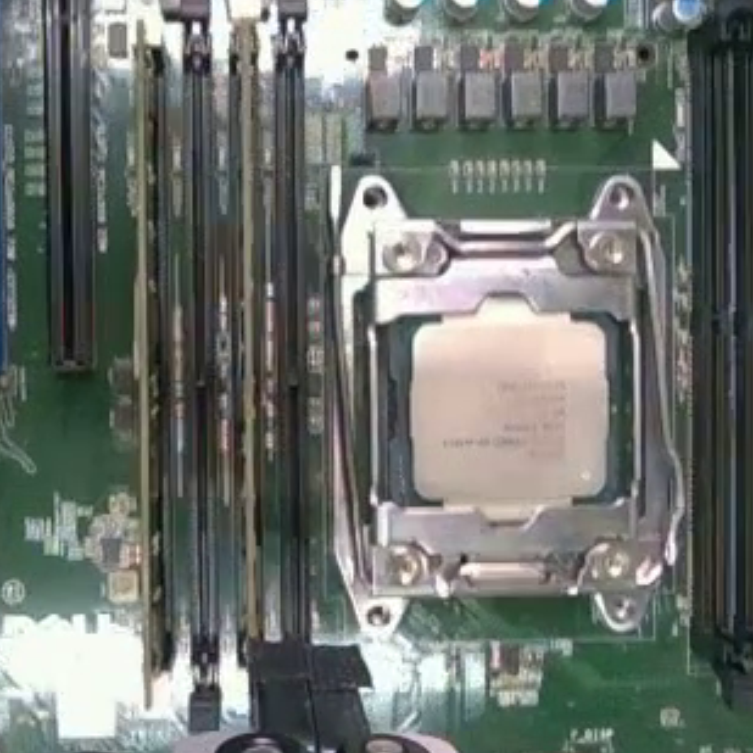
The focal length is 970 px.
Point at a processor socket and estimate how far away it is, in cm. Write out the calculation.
Pixel: (503, 405)
Edge pixels: (505, 222), (505, 593)
Span in the image = 593 − 222 = 371 px
Physical span ≈ 8.2 cm
Depth = focal length × physical span ÷ span in the image = 970 × 8.2 ÷ 371 = 21.4 cm
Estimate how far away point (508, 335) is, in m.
0.211
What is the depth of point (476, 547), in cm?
21.3
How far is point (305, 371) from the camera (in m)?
0.216
